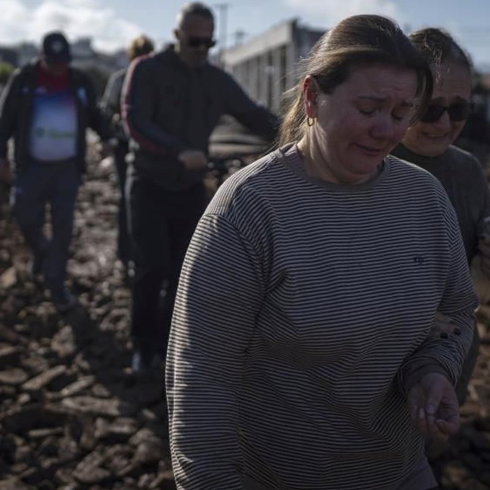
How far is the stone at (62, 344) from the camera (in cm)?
610.5
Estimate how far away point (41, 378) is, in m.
5.395
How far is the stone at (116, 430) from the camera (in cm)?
469.9
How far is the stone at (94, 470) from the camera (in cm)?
429.7
